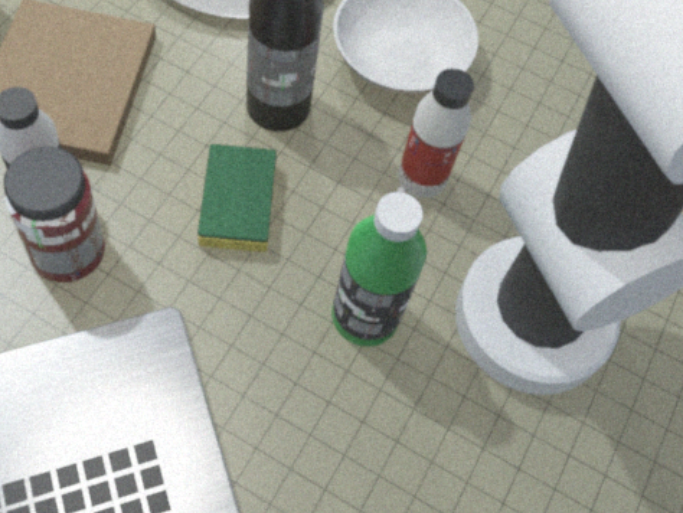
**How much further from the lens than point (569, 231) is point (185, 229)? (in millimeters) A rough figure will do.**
196 millimetres farther.

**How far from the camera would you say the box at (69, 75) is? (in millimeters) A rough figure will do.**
Looks like 812 millimetres.

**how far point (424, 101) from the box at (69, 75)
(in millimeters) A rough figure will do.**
Just about 322 millimetres.

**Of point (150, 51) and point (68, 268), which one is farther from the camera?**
It would be point (150, 51).

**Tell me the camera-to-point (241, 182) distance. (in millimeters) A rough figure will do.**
It's roughly 777 millimetres from the lens.

